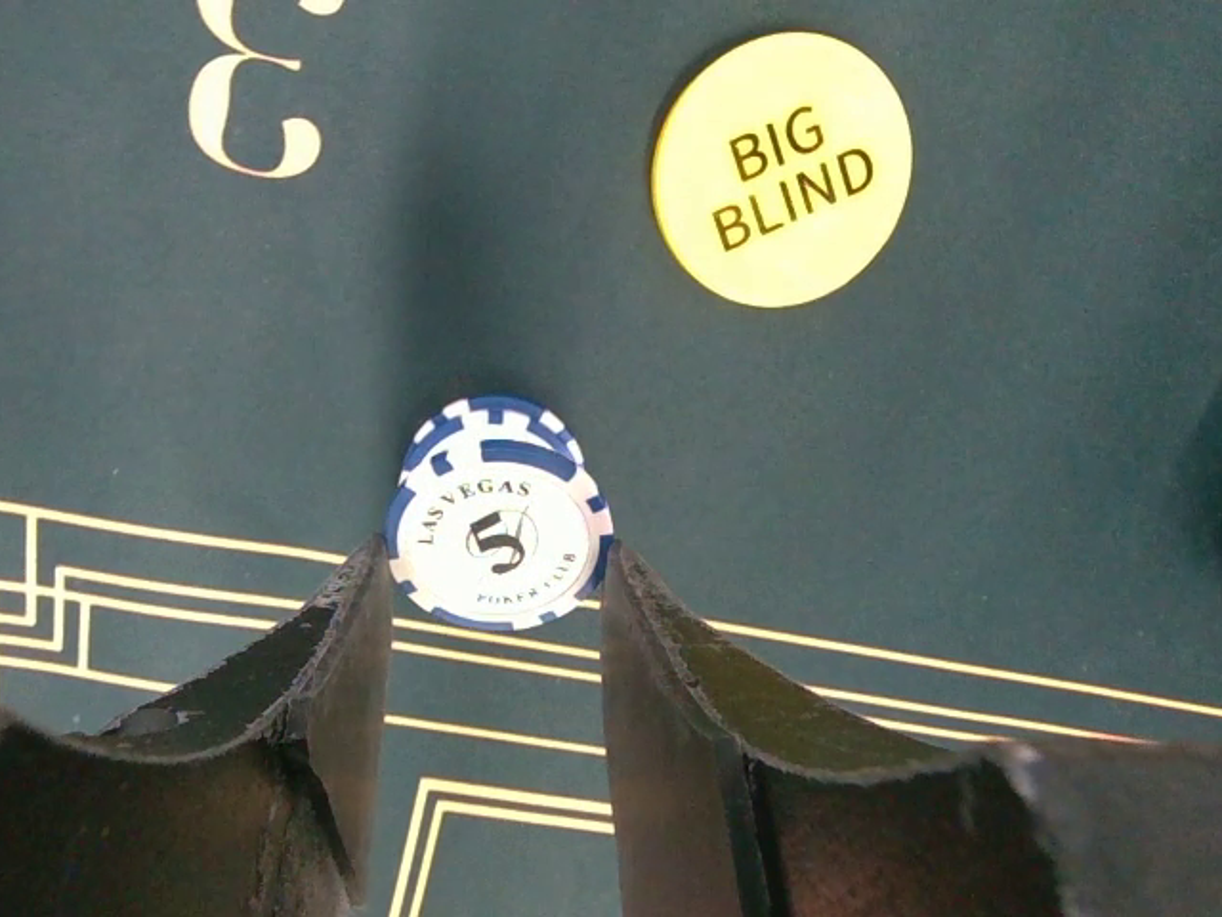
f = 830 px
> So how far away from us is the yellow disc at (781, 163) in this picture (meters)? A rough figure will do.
Its depth is about 0.16m.
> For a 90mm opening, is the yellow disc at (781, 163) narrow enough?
yep
